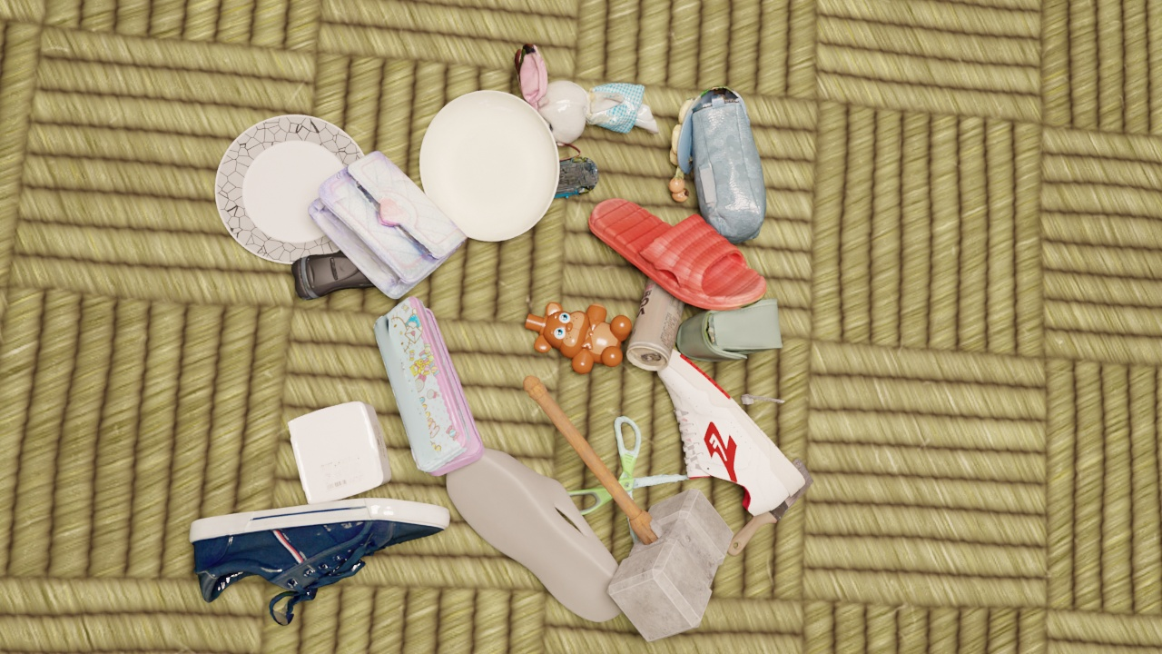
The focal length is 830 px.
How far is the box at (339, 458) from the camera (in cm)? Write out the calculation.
Edges: (327, 406), (350, 497)
Physical size across the line of sight ≈ 11.3 cm
Size in the image = sqrt((350 - 327)^2 + (497 - 406)^2) = 94 px
Distance from the camera = focal length * physical size / size in the image = 830 * 11.3 / 94 = 99.8 cm
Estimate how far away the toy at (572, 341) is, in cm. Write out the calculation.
Edges: (524, 325), (632, 325)
Physical size across the line of sight ≈ 13.5 cm
Size in the image = 632 - 524 = 108 px
Distance from the camera = focal length * physical size / size in the image = 830 * 13.5 / 108 = 103.8 cm
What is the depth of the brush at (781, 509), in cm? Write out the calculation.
Edges: (804, 465), (732, 555)
Physical size across the line of sight ≈ 14.9 cm
Size in the image = sqrt((804 - 732)^2 + (555 - 465)^2) = 115 px
Distance from the camera = focal length * physical size / size in the image = 830 * 14.9 / 115 = 107.5 cm
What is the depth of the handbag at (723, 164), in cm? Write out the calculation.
Edges: (705, 90), (736, 243)
Physical size across the line of sight ≈ 19.9 cm
Size in the image = sqrt((736 - 705)^2 + (243 - 90)^2) = 156 px
Distance from the camera = focal length * physical size / size in the image = 830 * 19.9 / 156 = 105.9 cm
